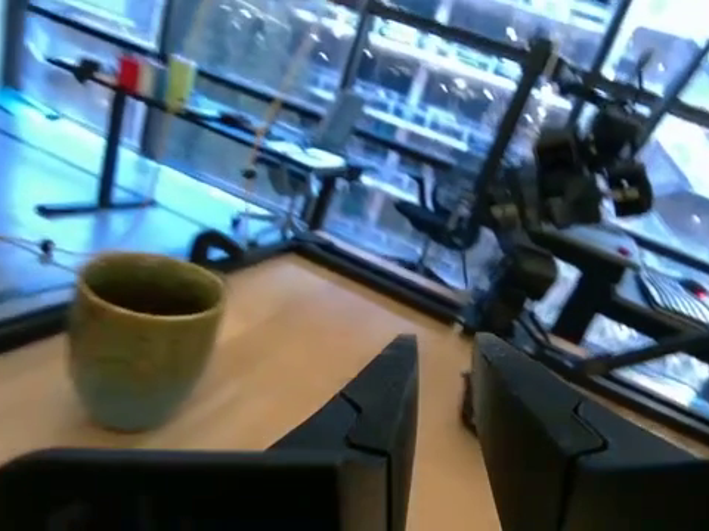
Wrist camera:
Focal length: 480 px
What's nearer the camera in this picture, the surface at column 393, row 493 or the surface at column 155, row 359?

surface at column 393, row 493

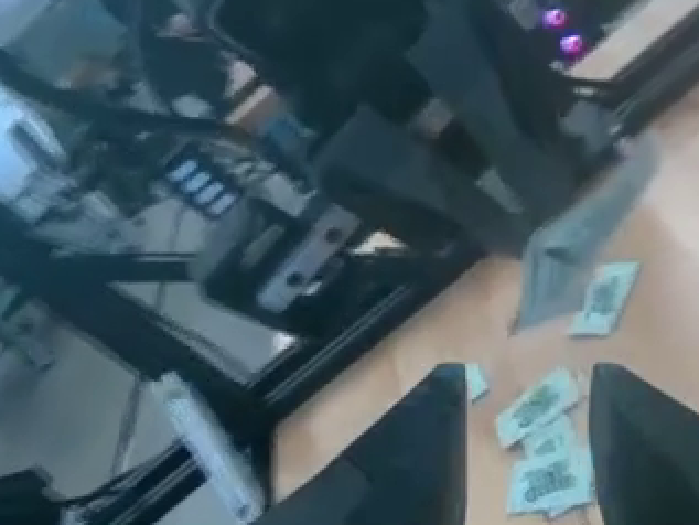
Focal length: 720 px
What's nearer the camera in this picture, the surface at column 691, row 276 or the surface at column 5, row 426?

surface at column 691, row 276

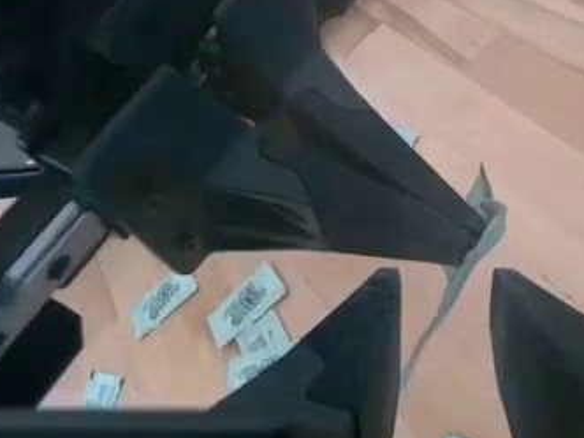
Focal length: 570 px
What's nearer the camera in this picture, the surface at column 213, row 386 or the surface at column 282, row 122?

surface at column 282, row 122

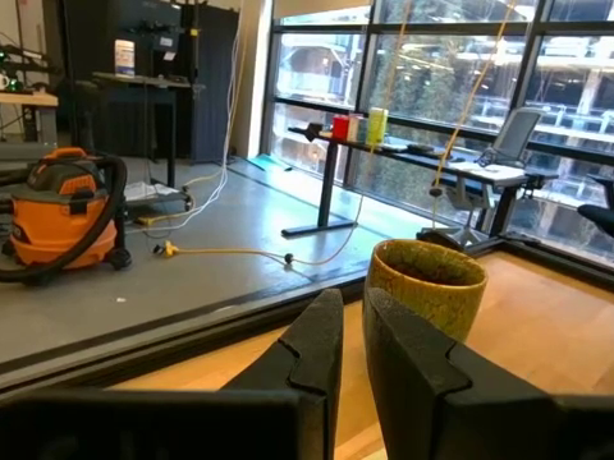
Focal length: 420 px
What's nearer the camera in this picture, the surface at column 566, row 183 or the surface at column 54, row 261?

surface at column 54, row 261

